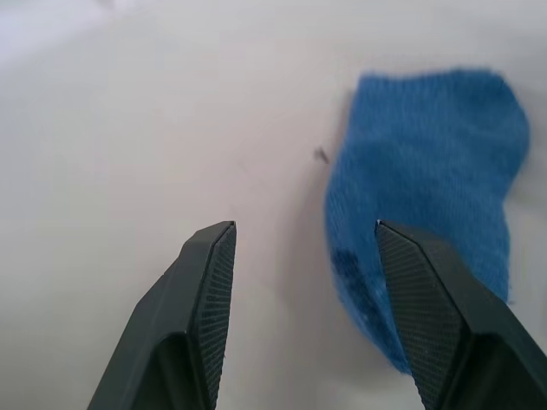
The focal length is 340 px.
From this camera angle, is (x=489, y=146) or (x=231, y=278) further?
(x=489, y=146)

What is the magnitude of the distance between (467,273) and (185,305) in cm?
5.6

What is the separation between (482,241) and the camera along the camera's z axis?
0.125 meters

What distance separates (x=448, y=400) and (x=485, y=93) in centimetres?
16.7

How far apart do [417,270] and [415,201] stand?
0.251ft

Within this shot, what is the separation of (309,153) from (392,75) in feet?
0.252

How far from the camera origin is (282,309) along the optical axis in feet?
0.336

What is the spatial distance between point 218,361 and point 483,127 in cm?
16.4

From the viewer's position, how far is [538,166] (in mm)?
158

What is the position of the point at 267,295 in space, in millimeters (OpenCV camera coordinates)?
(-2, 28, 107)

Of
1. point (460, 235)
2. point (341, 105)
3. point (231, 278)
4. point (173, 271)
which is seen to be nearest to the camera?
point (173, 271)

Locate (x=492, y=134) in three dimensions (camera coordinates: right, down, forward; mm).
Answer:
(105, -34, 163)

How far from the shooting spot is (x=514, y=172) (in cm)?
15.0

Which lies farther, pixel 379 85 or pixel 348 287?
pixel 379 85

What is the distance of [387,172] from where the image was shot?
14.2 cm

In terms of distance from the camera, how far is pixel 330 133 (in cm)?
16.2

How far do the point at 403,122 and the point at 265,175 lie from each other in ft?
0.240

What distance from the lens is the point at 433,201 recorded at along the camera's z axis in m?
0.140

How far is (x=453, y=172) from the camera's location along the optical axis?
0.143 meters

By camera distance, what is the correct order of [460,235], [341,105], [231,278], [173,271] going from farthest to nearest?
[341,105] → [460,235] → [231,278] → [173,271]

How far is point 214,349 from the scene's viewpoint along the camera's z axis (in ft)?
0.226

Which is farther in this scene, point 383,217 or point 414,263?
point 383,217

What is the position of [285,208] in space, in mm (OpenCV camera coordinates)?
(5, 1, 135)
